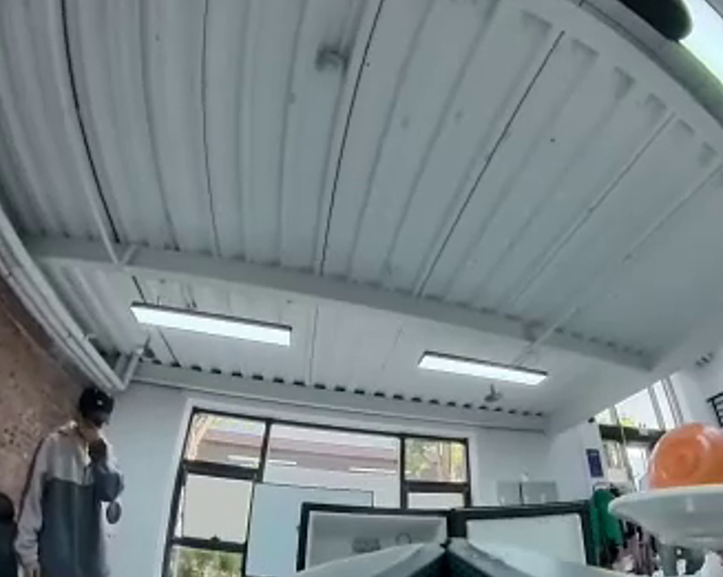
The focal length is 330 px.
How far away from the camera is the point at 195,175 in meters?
1.984

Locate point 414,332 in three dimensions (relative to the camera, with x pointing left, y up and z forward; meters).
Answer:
(-0.461, -0.381, 2.922)

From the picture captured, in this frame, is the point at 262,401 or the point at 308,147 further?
the point at 262,401

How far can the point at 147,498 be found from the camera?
2975 millimetres

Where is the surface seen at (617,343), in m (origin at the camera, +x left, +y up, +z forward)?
(-2.504, -0.422, 2.661)

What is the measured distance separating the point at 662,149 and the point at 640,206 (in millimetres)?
408

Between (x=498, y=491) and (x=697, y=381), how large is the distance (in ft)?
23.444

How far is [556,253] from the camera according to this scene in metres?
2.086

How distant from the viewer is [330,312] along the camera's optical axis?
2.798m

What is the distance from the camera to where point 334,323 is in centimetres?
292.2

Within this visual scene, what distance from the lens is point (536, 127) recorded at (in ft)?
5.121

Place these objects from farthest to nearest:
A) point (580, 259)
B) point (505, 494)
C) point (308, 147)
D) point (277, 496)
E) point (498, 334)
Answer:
point (505, 494) → point (277, 496) → point (498, 334) → point (580, 259) → point (308, 147)

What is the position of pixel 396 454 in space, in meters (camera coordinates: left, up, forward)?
(-0.392, -2.084, 3.865)

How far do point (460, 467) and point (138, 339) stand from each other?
4.111 metres

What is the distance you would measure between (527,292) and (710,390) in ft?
25.711

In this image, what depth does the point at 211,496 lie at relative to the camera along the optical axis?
330.1 centimetres

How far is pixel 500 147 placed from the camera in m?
1.673

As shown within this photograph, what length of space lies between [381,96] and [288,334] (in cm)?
160.9

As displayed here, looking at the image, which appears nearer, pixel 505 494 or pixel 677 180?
pixel 677 180

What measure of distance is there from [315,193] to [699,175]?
228.4 centimetres

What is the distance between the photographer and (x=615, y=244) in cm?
192.9

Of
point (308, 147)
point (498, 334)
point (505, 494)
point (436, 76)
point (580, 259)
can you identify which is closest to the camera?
point (436, 76)

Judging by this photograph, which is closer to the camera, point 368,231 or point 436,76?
point 436,76
